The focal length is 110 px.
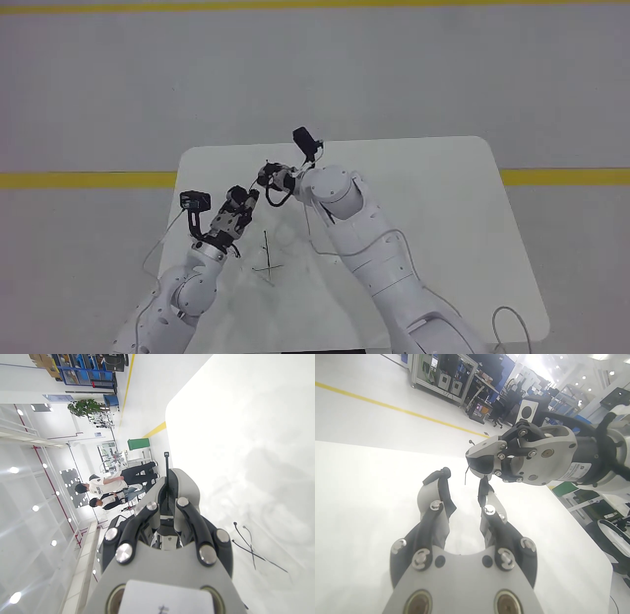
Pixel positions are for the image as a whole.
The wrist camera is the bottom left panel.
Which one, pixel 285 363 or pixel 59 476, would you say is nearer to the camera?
pixel 285 363

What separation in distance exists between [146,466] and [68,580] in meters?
5.024

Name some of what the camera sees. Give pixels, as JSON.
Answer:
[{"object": "zip tie", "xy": [167, 463]}]

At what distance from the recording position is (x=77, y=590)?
3602 millimetres

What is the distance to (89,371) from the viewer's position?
133.99 inches

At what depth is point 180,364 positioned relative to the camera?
1.189 m

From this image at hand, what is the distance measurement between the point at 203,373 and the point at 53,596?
584.9cm

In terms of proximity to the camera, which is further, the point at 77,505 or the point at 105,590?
the point at 77,505

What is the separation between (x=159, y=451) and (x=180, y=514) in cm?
220.8

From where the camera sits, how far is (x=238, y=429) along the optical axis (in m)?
0.198

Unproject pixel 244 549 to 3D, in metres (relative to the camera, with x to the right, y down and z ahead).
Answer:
(0.173, 0.167, 0.246)

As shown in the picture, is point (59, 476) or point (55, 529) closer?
point (55, 529)

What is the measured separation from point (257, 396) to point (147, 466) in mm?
2435

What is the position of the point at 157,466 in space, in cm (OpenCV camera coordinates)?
(-20.8, -21.7, 253.2)

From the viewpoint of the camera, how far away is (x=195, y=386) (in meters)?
0.260

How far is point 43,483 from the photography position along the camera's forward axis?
4.447m

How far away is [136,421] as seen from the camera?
309.9 centimetres

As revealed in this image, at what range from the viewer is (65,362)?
3.170 metres
